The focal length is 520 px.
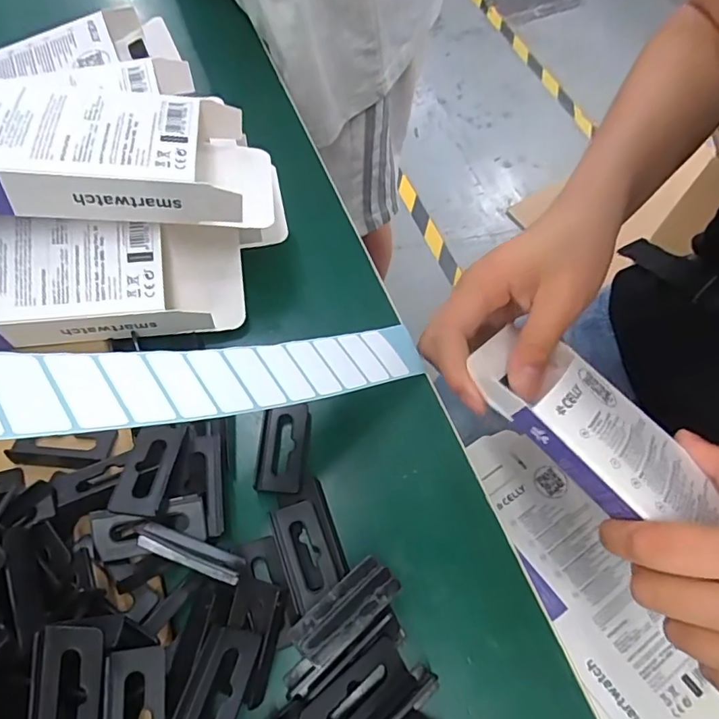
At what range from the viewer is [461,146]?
1.442 m

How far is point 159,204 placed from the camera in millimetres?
247

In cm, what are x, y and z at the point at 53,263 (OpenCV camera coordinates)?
(-15.5, -4.7, 25.4)

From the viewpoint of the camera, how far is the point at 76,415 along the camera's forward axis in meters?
0.139

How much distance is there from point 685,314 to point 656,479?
30.2 cm

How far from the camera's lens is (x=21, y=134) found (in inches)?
9.25

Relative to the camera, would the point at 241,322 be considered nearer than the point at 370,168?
Yes

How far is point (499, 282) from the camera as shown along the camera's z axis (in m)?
0.278

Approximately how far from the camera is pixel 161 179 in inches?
9.44

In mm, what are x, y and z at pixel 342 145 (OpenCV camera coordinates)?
(-17, -189, 479)

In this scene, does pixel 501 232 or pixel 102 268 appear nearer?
pixel 102 268

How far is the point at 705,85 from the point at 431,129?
116.7 centimetres

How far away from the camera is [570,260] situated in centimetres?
28.2

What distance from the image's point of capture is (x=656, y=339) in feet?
1.604

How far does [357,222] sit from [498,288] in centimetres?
29.1

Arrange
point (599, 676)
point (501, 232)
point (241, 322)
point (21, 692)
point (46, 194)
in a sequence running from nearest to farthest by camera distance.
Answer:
point (21, 692)
point (46, 194)
point (241, 322)
point (599, 676)
point (501, 232)

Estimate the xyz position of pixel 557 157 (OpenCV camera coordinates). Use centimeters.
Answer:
(51.1, -51.8, 143.1)

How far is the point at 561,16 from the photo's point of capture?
1.692m

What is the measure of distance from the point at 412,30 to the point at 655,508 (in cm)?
42.2

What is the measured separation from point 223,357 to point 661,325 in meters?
0.431

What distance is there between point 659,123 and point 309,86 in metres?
0.236

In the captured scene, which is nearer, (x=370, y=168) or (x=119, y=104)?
(x=119, y=104)

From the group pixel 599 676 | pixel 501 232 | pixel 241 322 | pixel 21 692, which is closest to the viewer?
pixel 21 692
